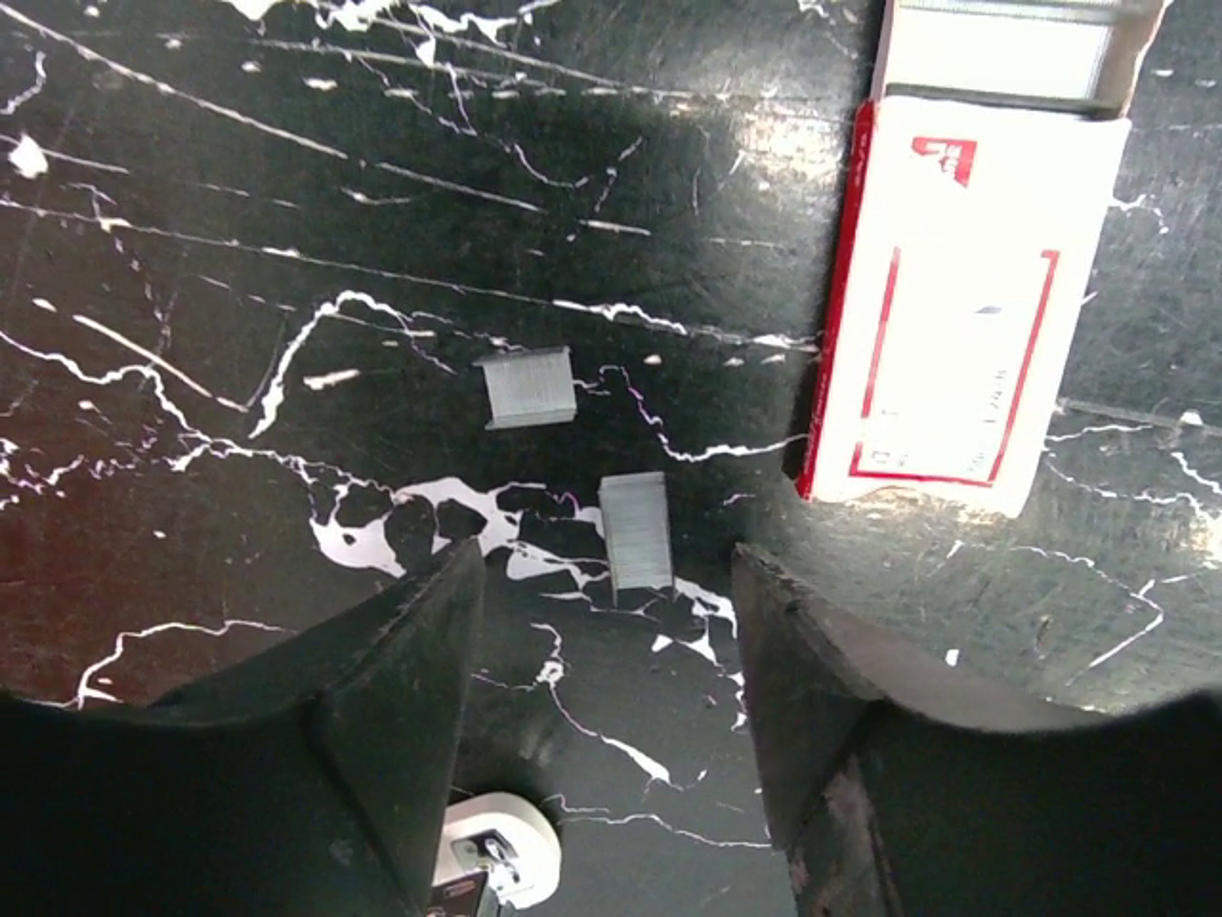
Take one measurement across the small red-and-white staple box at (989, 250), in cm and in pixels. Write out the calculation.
Actual span ≈ 4.1 cm
Endpoints: (843, 212), (1088, 276)
Span in pixels = √((1088 - 843)² + (276 - 212)²) = 253 px
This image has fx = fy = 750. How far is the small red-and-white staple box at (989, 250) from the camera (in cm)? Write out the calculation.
Distance from the camera = focal length · actual span / span in pixels = 750 · 4.1 / 253 = 12.2 cm
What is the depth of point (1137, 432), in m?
0.140
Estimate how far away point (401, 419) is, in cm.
14.7
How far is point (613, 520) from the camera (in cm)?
15.2
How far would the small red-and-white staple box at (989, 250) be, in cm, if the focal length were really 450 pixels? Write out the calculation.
Distance from the camera = focal length · actual span / span in pixels = 450 · 4.1 / 253 = 7.3 cm
